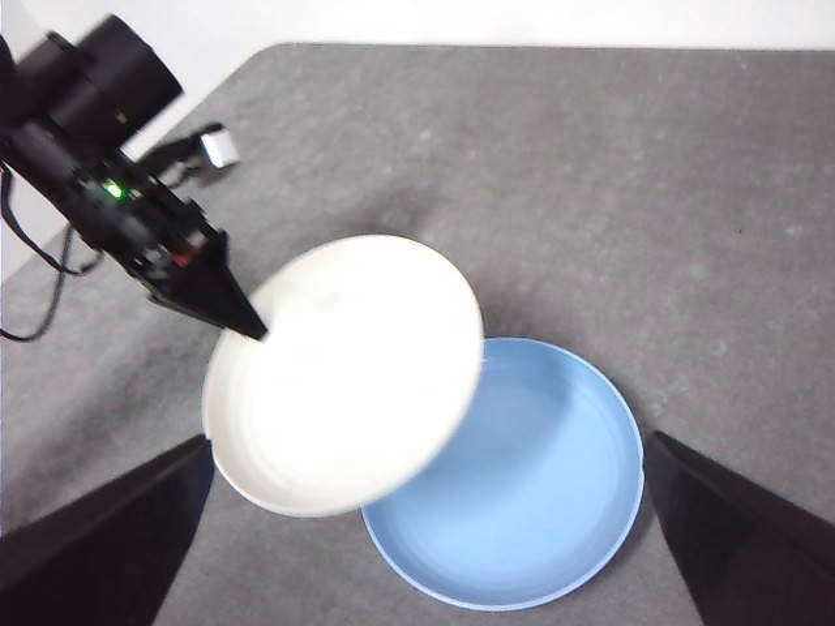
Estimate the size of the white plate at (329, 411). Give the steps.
Actual span ≈ 19.7 cm
Edge pixels: (246, 497), (440, 255)
Span in pixels = √((440 − 246)² + (497 − 255)²) = 310 px
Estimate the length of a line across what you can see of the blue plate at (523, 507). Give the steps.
Actual span ≈ 18.7 cm
Edge pixels: (438, 599), (602, 376)
Span in pixels = √((602 − 438)² + (599 − 376)²) = 277 px
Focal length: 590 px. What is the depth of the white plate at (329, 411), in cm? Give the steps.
Distance = focal length × actual span ÷ span in pixels = 590 × 19.7 ÷ 310 = 37.5 cm
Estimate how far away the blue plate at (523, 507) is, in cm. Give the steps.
Distance = focal length × actual span ÷ span in pixels = 590 × 18.7 ÷ 277 = 39.8 cm
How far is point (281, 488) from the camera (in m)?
0.366
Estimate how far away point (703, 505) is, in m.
0.099
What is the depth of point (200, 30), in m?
1.079
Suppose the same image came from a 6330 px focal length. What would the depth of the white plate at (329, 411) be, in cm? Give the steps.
Distance = focal length × actual span ÷ span in pixels = 6330 × 19.7 ÷ 310 = 402.3 cm
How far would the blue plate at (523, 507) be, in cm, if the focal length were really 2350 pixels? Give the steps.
Distance = focal length × actual span ÷ span in pixels = 2350 × 18.7 ÷ 277 = 158.6 cm
